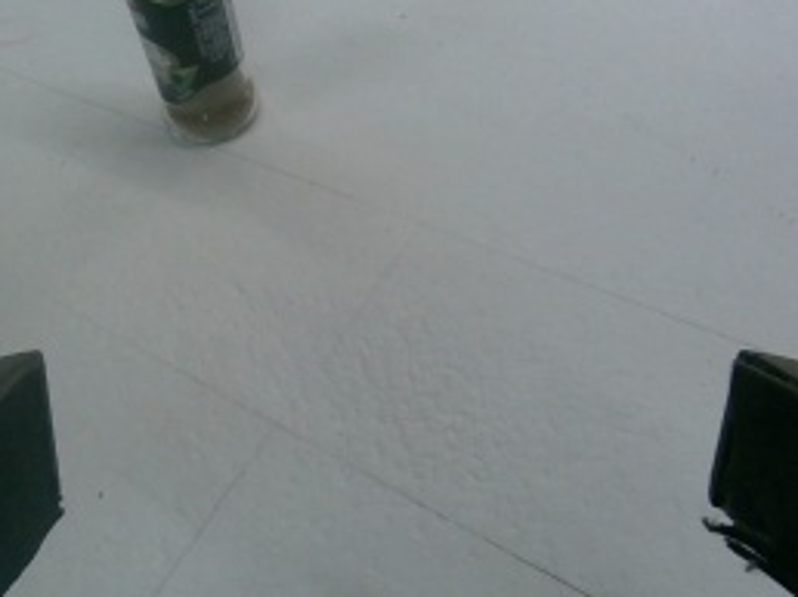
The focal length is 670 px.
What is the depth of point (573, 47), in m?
0.285
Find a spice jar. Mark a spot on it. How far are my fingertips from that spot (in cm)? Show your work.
Where the fingertips would meet: at (373, 385), depth ~ 11.2 cm
Spice jar: at (205, 54), depth ~ 24.5 cm
Ahead = object depth - fingertip depth = 24.5 - 11.2 = 13.3 cm
Right of the fingertips ~ -5.0 cm
Down from the fingertips ~ -11.1 cm
Straight-line distance = sqrt(ahead**2 + right**2 + down**2) = sqrt(13.3**2 + (-5.0)**2 + (-11.1)**2) = 18.0 cm
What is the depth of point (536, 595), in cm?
16.5
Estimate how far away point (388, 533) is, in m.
0.178
